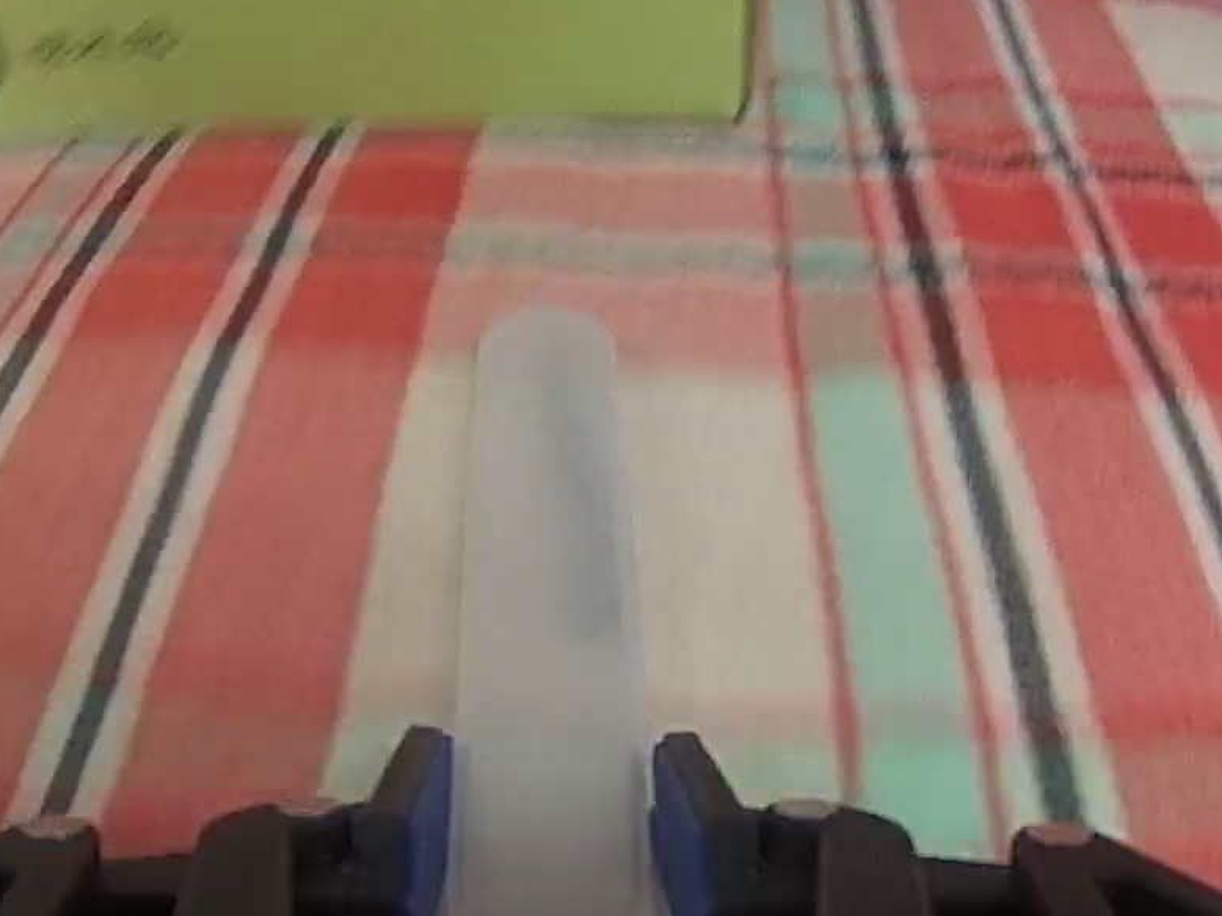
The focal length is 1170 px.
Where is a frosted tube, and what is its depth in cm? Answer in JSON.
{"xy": [546, 865], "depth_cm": 13.4}
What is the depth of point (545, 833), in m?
0.136
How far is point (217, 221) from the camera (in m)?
0.282
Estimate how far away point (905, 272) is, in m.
0.260
